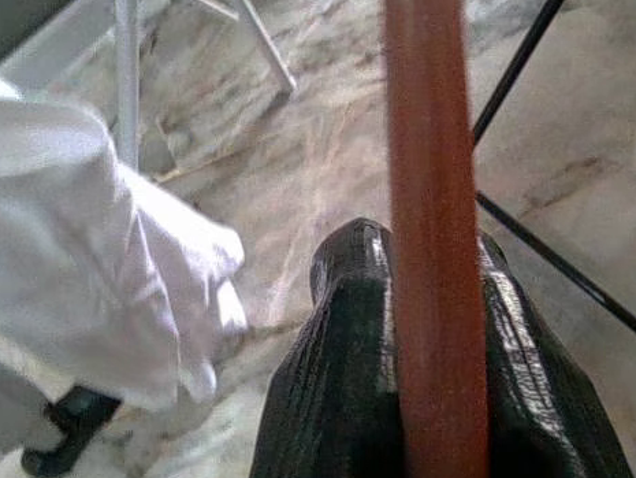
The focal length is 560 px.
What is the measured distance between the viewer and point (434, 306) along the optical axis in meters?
0.055

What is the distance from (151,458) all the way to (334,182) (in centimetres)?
46.1

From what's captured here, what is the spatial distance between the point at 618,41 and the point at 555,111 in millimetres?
190

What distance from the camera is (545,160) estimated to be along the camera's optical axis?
85.5cm

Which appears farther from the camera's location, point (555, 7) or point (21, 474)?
point (21, 474)

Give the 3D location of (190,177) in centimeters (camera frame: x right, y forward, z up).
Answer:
(-19.8, 89.0, 9.7)

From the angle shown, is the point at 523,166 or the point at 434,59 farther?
the point at 523,166

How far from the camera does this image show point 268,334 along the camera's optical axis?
2.598 ft

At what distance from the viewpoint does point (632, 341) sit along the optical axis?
0.757 m

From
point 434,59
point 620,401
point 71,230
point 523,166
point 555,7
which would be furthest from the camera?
point 523,166

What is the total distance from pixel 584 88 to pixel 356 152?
40.4 centimetres

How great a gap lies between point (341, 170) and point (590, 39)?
502 mm

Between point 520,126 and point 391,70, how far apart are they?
0.894 meters

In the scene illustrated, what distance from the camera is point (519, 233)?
779 millimetres

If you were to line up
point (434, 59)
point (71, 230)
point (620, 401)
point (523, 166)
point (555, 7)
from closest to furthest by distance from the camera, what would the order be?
1. point (434, 59)
2. point (71, 230)
3. point (555, 7)
4. point (620, 401)
5. point (523, 166)

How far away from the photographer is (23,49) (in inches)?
19.13

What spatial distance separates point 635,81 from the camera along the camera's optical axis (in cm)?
88.7

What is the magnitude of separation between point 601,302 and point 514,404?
79.0cm

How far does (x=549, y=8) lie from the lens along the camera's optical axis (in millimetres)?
581

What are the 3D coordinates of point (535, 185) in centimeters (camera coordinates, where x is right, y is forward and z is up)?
(34.4, 84.3, 8.4)

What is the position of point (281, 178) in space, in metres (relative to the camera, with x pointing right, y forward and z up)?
(-0.056, 0.877, 0.095)

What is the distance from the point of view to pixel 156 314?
0.465m

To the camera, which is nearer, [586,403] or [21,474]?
[586,403]
